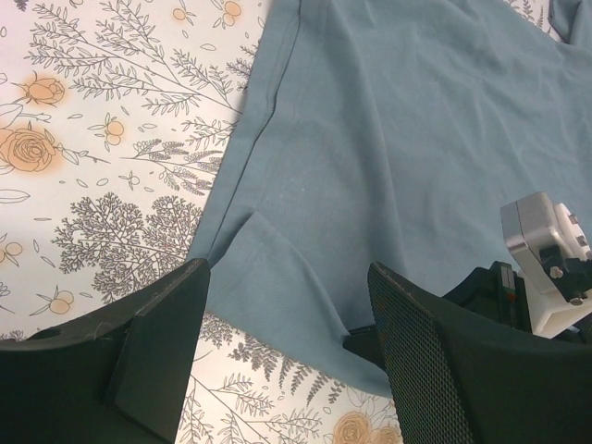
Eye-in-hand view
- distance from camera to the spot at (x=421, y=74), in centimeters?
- ~35.7cm
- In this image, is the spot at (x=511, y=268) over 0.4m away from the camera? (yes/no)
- no
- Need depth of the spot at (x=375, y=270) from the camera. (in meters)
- ~0.136m
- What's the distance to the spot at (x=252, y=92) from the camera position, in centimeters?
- ~28.3cm
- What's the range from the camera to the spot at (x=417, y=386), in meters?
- ~0.090m
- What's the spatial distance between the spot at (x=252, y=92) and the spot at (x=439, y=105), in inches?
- ~7.9in
